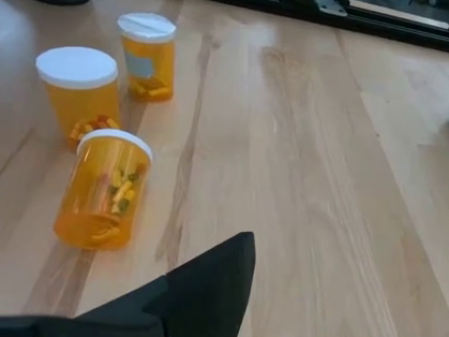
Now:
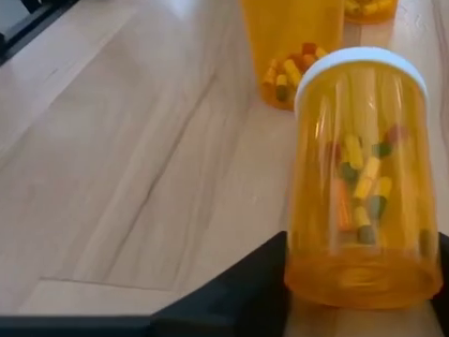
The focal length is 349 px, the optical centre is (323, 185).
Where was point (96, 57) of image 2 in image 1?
out of view
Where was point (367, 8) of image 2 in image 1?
[150, 92]
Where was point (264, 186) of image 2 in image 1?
[62, 195]
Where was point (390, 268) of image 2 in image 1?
[109, 219]
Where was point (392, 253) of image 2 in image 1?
[108, 212]
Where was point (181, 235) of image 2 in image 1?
[3, 221]
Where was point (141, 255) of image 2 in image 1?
out of view
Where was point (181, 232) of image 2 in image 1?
[3, 219]
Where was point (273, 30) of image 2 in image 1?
[71, 112]
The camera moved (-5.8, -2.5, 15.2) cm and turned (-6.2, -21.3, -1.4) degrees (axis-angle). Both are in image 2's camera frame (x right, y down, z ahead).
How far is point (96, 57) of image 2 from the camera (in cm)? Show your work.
In image 1: out of view, so can't triangulate
Estimated depth ≈ 18.0 cm
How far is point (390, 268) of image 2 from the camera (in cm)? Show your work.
In image 1: (109, 219)
Lens distortion: small
Without the rotation = (109, 219) rotated by (6.2, 21.3, 1.4) degrees = (260, 176)
Parallax in x = 260 - 390 = -130 px
Pixels from centre = 260 - 323 = -63 px
Depth = (focal length × move right - pixels from centre × move ahead) / parallax = (349 × (-5.8) - (-63) × 15.2) / (-130) = (-2024.2 - (-957.6)) / (-130) = -1066.6 / (-130) = 8.2 cm
